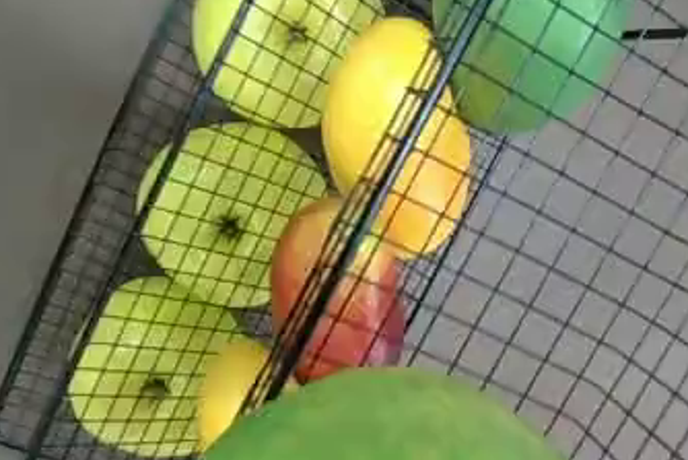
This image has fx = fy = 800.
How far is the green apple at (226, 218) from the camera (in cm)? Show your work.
True span ≈ 10.5 cm
Opposite edges: (188, 292), (273, 130)
Span in pixels = √((273 - 188)² + (292 - 130)²) = 183 px
Depth = focal length · true span / span in pixels = 800 · 10.5 / 183 = 45.9 cm
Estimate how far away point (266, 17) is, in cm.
42.0
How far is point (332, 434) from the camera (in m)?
0.115
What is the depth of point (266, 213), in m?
0.453
